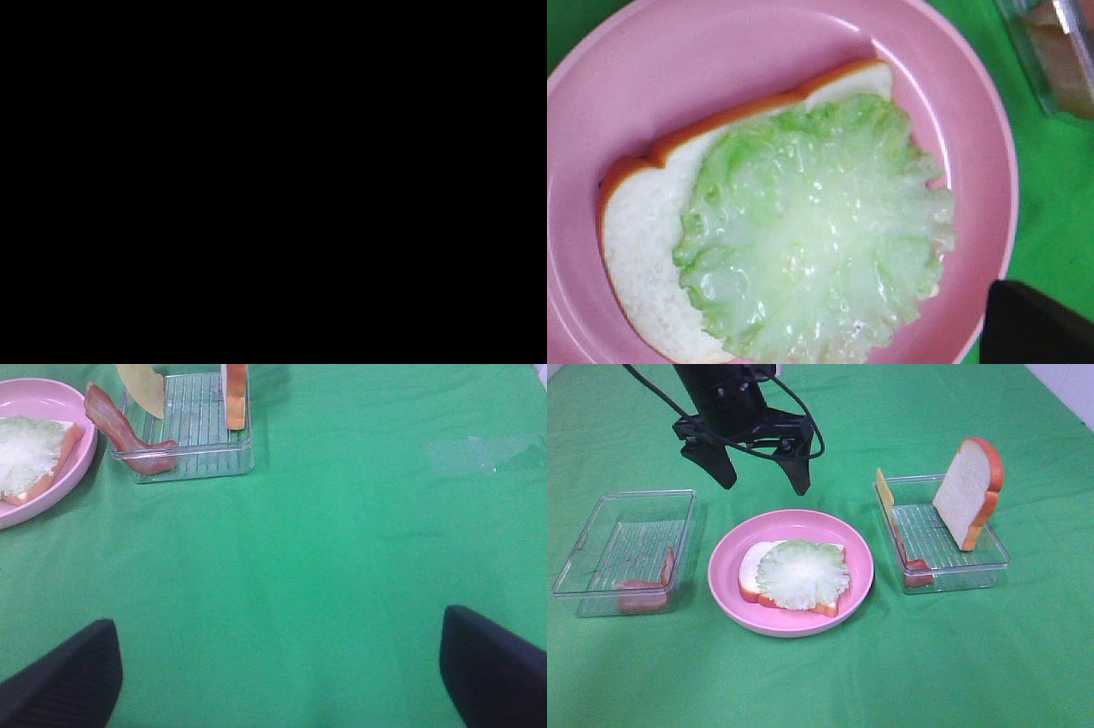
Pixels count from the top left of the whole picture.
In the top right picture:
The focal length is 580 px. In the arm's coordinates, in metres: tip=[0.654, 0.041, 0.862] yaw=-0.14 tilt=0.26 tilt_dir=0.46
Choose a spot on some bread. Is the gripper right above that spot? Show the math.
Bread: at (640, 257)
Spot straight below the gripper: (684, 194)
Gap right in the image ≈ -0.017 m
Gap up in the image ≈ -0.025 m
Image right, in the arm's axes = (cos(yaw), sin(yaw)) = (cos(-0.14), sin(-0.14)) = (0.990, -0.140)
Image up, in the arm's axes = (-sin(yaw), cos(yaw)) = (0.140, 0.990)
Move = gap right × image right + gap up × image up = -0.017 × (0.990, -0.140) + (-0.025) × (0.140, 0.990) = (-0.020, -0.022) m
Target = tip + move = (0.654, 0.041) + (-0.020, -0.022) = (0.634, 0.019) m
Distance to move = √((-0.020)² + (-0.022)²) = 0.030 m
Lined up (within 0.02 m)? 0.030 ≥ 0.02, so no
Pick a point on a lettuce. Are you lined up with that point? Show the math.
Lettuce: at (817, 233)
Spot straight below the gripper: (684, 194)
Gap right in the image ≈ 0.053 m
Gap up in the image ≈ -0.018 m
Image right, in the arm's axes = (cos(yaw), sin(yaw)) = (cos(-0.14), sin(-0.14)) = (0.990, -0.140)
Image up, in the arm's axes = (-sin(yaw), cos(yaw)) = (0.140, 0.990)
Move = gap right × image right + gap up × image up = 0.053 × (0.990, -0.140) + (-0.018) × (0.140, 0.990) = (0.050, -0.025) m
Target = tip + move = (0.654, 0.041) + (0.050, -0.025) = (0.704, 0.016) m
Distance to move = √(0.050² + (-0.025)²) = 0.056 m
Lined up (within 0.02 m)? 0.056 ≥ 0.02, so no
